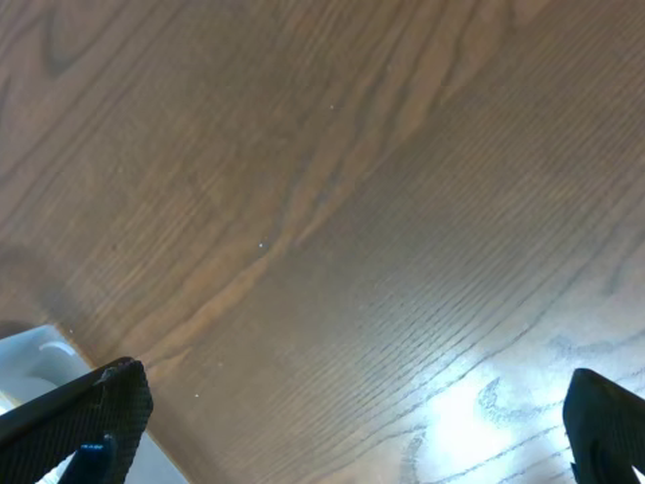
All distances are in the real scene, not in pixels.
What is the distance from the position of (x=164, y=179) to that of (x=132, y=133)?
47 mm

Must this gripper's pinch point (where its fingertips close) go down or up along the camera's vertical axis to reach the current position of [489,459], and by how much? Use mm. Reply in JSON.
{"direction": "down", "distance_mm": 139}

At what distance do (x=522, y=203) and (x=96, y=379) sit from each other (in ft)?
0.931

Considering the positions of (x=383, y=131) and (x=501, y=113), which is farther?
(x=383, y=131)

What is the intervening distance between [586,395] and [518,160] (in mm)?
242

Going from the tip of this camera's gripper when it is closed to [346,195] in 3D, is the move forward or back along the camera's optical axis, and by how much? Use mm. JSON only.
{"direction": "forward", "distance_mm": 237}

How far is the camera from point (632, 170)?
0.897ft

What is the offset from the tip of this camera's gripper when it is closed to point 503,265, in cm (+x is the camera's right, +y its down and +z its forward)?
(12.5, -1.7, 21.4)

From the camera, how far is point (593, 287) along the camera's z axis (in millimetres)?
293

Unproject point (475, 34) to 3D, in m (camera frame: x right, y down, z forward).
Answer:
(0.103, -0.140, 0.286)

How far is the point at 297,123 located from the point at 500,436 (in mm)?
290

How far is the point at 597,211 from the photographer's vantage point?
28.4 cm

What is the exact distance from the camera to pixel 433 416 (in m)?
0.345

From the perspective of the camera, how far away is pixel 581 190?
0.933ft

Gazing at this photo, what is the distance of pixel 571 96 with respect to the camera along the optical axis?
0.905ft

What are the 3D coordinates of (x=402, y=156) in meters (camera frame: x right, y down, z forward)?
(0.059, -0.062, 0.314)

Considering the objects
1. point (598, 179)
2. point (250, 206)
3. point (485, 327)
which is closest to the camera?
point (598, 179)

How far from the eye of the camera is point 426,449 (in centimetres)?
35.3

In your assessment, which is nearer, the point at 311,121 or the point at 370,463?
the point at 311,121

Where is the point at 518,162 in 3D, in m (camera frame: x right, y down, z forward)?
(0.136, -0.055, 0.293)

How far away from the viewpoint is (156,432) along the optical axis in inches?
16.83

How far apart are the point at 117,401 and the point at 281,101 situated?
278 mm

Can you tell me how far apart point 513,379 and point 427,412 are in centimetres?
7.3

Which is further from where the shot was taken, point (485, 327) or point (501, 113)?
point (485, 327)

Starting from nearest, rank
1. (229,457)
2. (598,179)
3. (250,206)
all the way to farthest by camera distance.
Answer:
1. (598,179)
2. (250,206)
3. (229,457)

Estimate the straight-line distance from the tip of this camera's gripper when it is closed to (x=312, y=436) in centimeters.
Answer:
31.6

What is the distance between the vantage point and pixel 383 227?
0.328 meters
